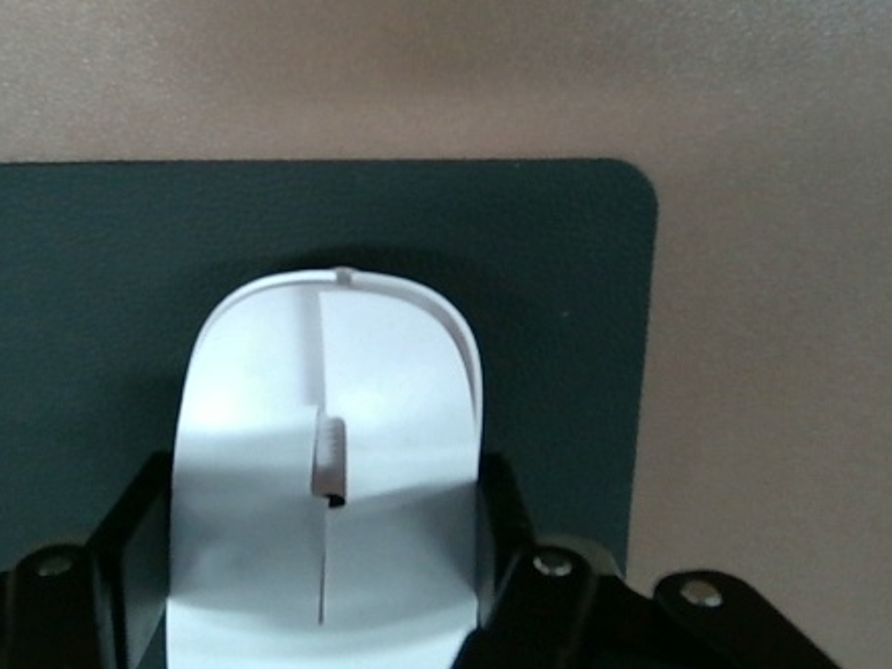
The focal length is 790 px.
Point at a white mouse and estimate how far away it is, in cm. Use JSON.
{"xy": [329, 376], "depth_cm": 13.3}
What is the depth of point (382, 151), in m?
0.149
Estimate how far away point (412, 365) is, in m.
0.134
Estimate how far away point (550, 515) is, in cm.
16.7
